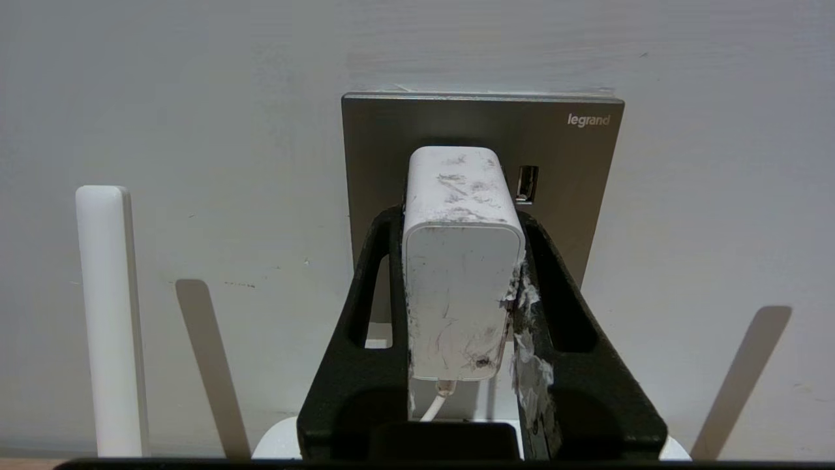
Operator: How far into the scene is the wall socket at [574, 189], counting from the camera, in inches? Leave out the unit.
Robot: 5.9
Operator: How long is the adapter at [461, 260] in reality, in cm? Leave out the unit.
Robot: 7.0
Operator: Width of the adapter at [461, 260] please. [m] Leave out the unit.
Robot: 0.028
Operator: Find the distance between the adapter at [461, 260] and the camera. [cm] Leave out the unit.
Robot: 10.5
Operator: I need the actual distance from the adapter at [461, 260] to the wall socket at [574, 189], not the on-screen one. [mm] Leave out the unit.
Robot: 68
